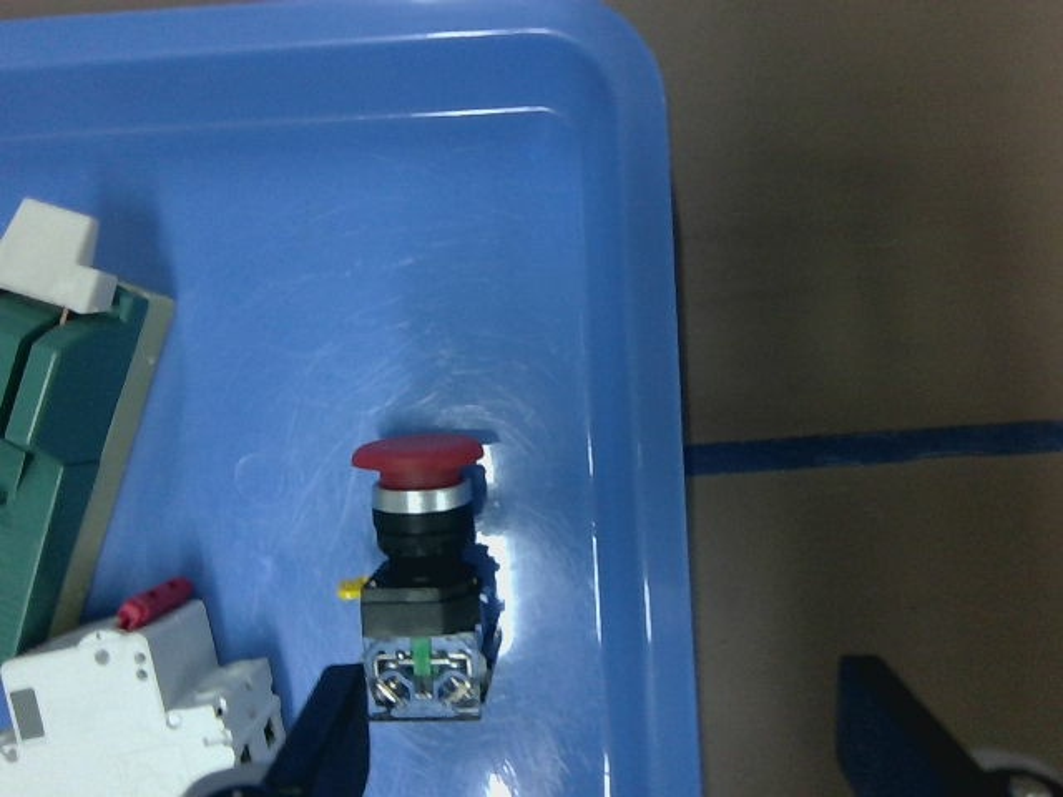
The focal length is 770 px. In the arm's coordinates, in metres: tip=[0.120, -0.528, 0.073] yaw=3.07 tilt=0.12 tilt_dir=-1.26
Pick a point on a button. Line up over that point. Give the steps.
Button: at (419, 567)
Where the gripper would land: (587, 591)
Gap right in the picture: about -0.047 m
Gap up in the picture: about 0.013 m
Picture right, in the arm's axes = (cos(yaw), sin(yaw)) = (cos(3.07), sin(3.07)) = (-0.997, 0.072)
Picture up, in the arm's axes = (-sin(yaw), cos(yaw)) = (-0.072, -0.997)
Move = gap right * picture right + gap up * picture up = -0.047 * (-0.997, 0.072) + 0.013 * (-0.072, -0.997) = (0.046, -0.016) m
Goal = tip + move = (0.120, -0.528) + (0.046, -0.016) = (0.166, -0.544) m
Distance to move = sqrt(0.046^2 + (-0.016)^2) = 0.049 m
Lined up already (within 0.02 m)? 0.049 >= 0.02, so no
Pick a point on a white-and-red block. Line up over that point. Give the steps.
White-and-red block: at (135, 699)
Where the gripper would land: (587, 591)
Gap right in the picture: about -0.120 m
Gap up in the picture: about -0.020 m
Picture right, in the arm's axes = (cos(yaw), sin(yaw)) = (cos(3.07), sin(3.07)) = (-0.997, 0.072)
Picture up, in the arm's axes = (-sin(yaw), cos(yaw)) = (-0.072, -0.997)
Move = gap right * picture right + gap up * picture up = -0.120 * (-0.997, 0.072) + (-0.020) * (-0.072, -0.997) = (0.121, 0.011) m
Goal = tip + move = (0.120, -0.528) + (0.121, 0.011) = (0.241, -0.517) m
Distance to move = sqrt(0.121^2 + 0.011^2) = 0.121 m
Lined up already (within 0.02 m)? 0.121 >= 0.02, so no
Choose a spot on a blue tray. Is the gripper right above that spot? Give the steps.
Blue tray: at (656, 332)
Where the gripper would land: (587, 591)
Gap right in the picture: about 0.019 m
Gap up in the picture: about 0.077 m
Picture right, in the arm's axes = (cos(yaw), sin(yaw)) = (cos(3.07), sin(3.07)) = (-0.997, 0.072)
Picture up, in the arm's axes = (-sin(yaw), cos(yaw)) = (-0.072, -0.997)
Move = gap right * picture right + gap up * picture up = 0.019 * (-0.997, 0.072) + 0.077 * (-0.072, -0.997) = (-0.024, -0.075) m
Goal = tip + move = (0.120, -0.528) + (-0.024, -0.075) = (0.096, -0.603) m
Distance to move = sqrt((-0.024)^2 + (-0.075)^2) = 0.079 m
Lined up (within 0.02 m)? 0.079 >= 0.02, so no
